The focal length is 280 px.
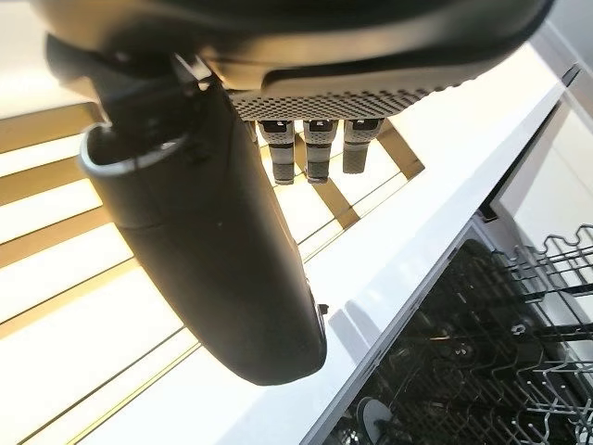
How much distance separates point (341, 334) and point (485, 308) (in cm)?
42.5

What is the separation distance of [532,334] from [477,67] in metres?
0.63

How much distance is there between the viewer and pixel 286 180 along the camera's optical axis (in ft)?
0.58

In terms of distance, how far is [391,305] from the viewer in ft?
0.95

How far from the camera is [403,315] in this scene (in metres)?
0.29

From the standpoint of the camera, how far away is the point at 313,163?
0.574ft

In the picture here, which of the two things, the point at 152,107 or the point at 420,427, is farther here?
the point at 420,427

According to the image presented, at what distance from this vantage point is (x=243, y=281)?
2.59 inches

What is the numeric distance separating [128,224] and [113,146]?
1.5cm

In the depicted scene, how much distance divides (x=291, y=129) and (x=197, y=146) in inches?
3.62

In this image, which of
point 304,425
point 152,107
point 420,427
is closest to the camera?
point 152,107

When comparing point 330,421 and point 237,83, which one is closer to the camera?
point 237,83

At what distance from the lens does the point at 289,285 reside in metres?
0.07

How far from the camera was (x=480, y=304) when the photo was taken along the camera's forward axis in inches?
21.19

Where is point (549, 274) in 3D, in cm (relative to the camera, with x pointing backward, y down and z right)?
(-44.2, 6.6, 40.6)

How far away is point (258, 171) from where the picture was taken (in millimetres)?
63

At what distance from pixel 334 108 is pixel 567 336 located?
0.61 m

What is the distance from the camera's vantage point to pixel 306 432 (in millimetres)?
202

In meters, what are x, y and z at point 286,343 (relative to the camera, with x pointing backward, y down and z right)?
(-0.079, 0.031, -0.002)

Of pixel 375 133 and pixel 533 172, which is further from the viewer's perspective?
pixel 533 172

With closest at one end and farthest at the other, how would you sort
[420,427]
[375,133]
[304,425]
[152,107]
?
[152,107] < [375,133] < [304,425] < [420,427]

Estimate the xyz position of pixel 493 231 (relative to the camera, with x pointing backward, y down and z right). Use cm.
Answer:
(-51.6, -0.3, 36.8)

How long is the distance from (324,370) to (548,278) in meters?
0.44
